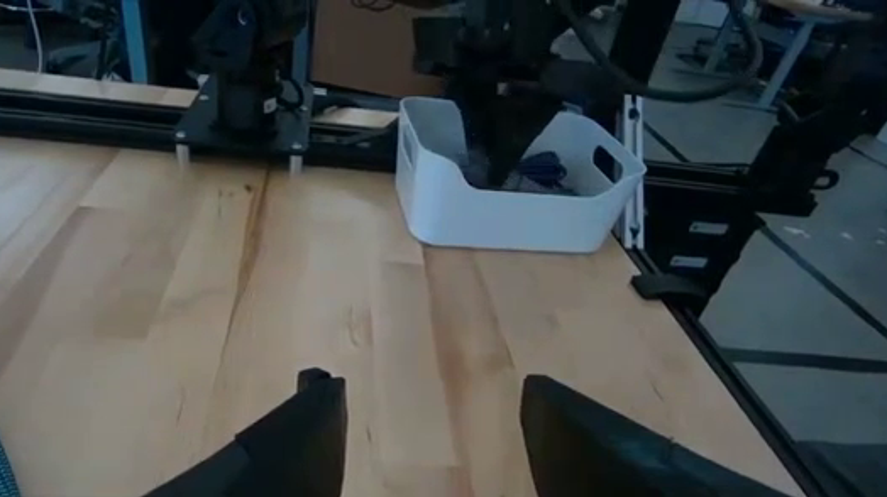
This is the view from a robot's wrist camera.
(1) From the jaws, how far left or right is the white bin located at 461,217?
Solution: Right: 4.2 cm.
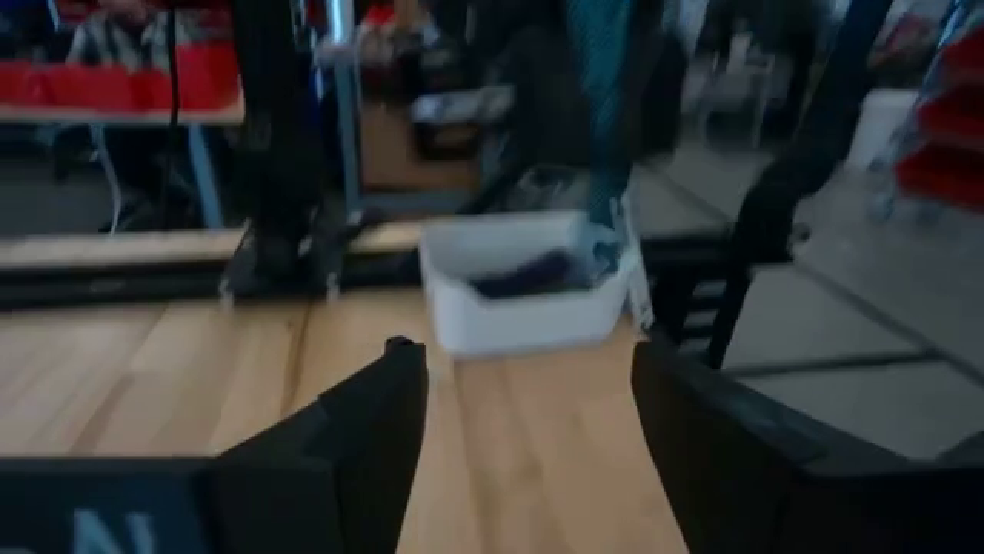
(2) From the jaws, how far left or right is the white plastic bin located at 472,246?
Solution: Left: 3.7 cm.
